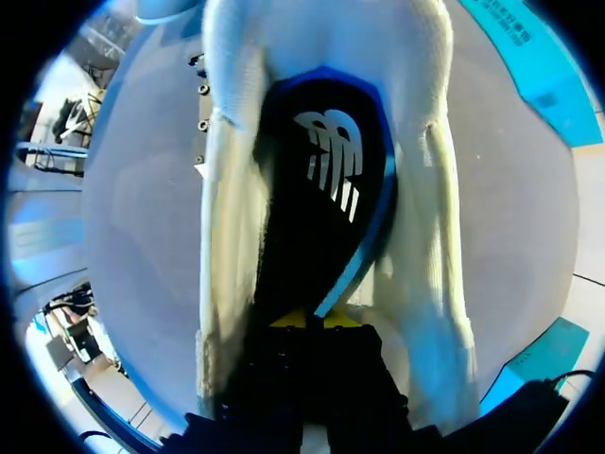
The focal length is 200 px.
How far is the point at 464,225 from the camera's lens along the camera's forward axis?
0.424 ft

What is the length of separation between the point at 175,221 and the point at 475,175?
0.25m

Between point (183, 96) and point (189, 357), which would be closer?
point (183, 96)

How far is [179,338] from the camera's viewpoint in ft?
0.47

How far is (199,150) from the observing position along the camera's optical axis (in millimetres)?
74

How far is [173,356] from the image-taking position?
145 mm

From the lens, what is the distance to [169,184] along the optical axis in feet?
0.42

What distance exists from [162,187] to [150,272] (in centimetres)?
7.9

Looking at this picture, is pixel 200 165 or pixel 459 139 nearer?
pixel 200 165

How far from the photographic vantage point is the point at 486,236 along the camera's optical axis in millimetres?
130

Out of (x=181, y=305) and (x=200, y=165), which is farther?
(x=181, y=305)

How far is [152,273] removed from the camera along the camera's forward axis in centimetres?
13.6

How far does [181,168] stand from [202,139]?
0.08 meters

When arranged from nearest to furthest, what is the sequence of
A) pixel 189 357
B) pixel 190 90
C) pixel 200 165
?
pixel 200 165
pixel 190 90
pixel 189 357

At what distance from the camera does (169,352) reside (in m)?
0.14

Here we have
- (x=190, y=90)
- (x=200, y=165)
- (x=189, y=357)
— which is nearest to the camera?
(x=200, y=165)

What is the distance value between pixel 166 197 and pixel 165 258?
0.170 ft

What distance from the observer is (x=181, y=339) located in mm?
142

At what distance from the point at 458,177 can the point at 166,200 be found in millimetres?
239

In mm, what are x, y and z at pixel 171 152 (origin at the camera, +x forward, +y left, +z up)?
(125, 121, 67)

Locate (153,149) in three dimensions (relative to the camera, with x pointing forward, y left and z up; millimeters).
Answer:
(124, 147, 75)

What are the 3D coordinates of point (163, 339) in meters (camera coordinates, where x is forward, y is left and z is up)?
(0.143, 0.163, -0.114)

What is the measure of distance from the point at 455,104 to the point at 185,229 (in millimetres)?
254
